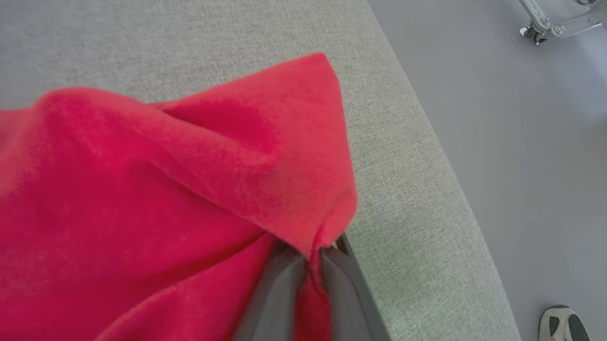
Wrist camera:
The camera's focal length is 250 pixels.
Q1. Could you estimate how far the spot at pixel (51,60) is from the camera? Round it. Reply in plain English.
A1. Approximately 15 cm.

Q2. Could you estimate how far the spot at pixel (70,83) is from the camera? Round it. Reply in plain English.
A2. Approximately 15 cm.

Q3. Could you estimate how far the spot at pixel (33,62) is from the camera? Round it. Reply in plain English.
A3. Approximately 15 cm.

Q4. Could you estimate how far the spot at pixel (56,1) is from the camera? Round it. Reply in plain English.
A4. Approximately 17 cm.

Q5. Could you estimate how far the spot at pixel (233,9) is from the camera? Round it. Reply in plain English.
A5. Approximately 19 cm.

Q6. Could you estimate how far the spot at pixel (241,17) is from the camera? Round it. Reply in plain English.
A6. Approximately 19 cm.

